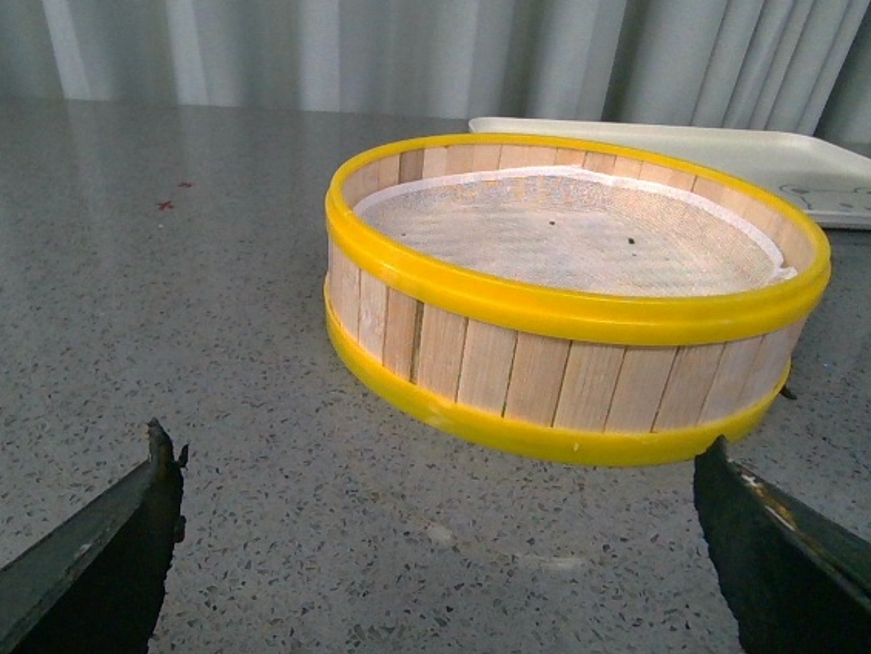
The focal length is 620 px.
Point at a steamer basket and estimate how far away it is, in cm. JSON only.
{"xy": [534, 369], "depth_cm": 20.5}
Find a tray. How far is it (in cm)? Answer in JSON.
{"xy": [814, 173], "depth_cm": 59.3}
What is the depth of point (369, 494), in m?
0.21
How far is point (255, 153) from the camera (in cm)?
56.2
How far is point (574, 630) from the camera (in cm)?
16.6
